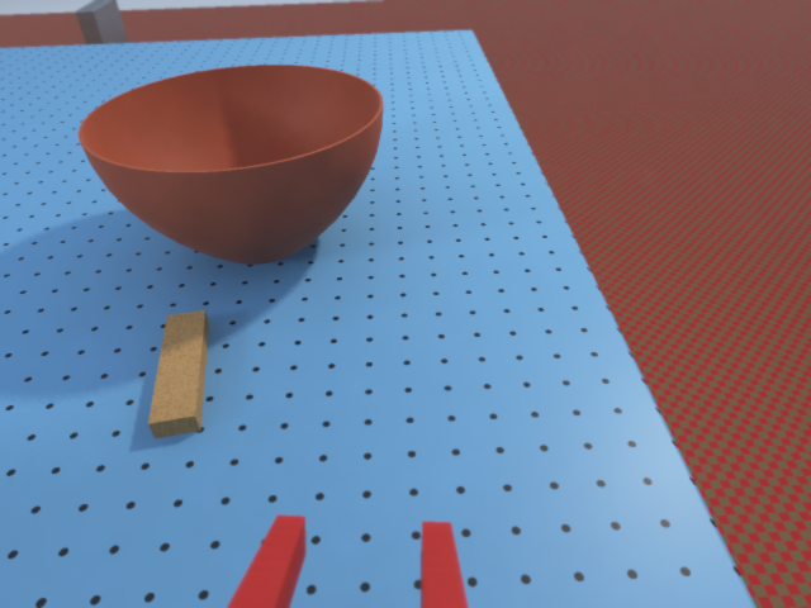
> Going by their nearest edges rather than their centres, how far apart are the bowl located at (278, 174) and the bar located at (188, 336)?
29 millimetres
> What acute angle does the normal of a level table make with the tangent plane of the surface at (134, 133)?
17°
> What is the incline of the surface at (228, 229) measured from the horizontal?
63°
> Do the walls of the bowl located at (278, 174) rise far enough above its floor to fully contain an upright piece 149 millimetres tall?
no
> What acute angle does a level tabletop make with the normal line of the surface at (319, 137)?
30°
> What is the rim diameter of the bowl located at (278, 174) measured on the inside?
140 millimetres
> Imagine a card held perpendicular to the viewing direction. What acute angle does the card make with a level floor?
52°
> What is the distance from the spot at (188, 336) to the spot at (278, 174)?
80 millimetres
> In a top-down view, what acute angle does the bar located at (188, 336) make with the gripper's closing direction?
76°
